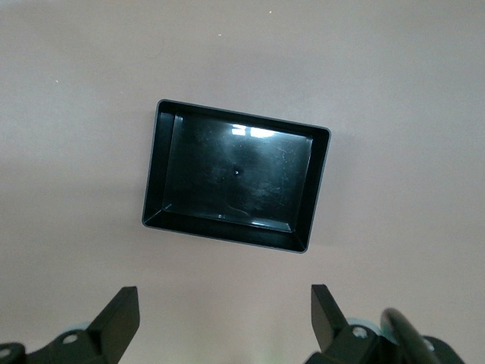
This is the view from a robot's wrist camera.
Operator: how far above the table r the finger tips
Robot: The drop is 49.0 cm.
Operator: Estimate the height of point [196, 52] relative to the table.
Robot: It's 0.0 cm up.
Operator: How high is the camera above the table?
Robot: The camera is at 64.5 cm.
